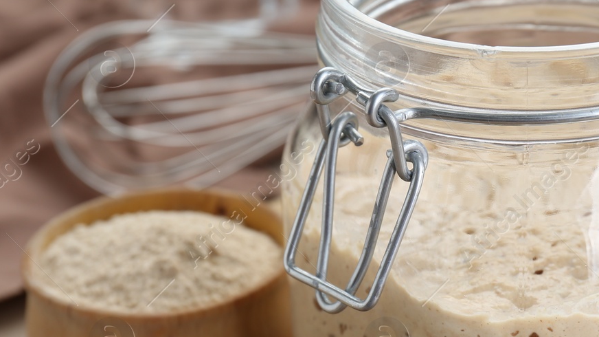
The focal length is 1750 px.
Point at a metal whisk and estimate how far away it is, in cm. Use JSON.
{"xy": [174, 102], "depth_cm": 65.8}
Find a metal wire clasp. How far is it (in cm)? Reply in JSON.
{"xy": [328, 169], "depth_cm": 39.2}
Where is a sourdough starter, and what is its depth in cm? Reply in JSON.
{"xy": [551, 331], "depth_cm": 39.6}
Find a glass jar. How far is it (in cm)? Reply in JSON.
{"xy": [556, 206], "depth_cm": 40.6}
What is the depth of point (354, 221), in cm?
41.9
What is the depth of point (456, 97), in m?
0.39
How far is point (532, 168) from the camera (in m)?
0.40
